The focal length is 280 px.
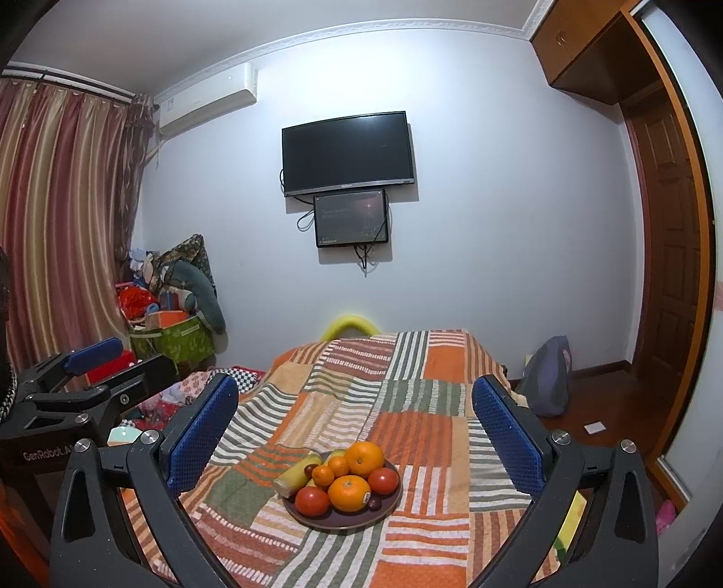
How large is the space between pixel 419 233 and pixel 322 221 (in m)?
0.534

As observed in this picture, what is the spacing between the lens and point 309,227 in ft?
5.162

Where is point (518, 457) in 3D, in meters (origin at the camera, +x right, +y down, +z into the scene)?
(0.056, 0.057, 0.075)

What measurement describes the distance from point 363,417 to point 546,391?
1.192 m

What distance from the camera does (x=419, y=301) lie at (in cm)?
156.0

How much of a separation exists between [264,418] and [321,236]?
1090 millimetres

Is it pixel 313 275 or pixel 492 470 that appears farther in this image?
pixel 313 275

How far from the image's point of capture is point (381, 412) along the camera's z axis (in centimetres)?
61.0

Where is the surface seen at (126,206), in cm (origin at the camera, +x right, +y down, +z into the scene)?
(-177.7, -68.2, 150.1)

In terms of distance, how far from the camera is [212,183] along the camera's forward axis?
63.33 inches

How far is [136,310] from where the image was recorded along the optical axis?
54.14 inches

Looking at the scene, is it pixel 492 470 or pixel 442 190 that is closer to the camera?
pixel 492 470

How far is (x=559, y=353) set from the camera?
48.68 inches

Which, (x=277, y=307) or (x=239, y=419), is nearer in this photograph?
(x=239, y=419)

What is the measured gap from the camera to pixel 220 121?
152.7cm

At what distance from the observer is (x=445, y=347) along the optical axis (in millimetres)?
843

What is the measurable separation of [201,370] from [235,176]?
1.327 metres

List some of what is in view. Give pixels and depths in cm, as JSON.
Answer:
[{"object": "blue bag", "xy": [548, 381], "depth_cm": 121.2}, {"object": "dark round plate", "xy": [389, 503], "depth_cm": 32.7}]
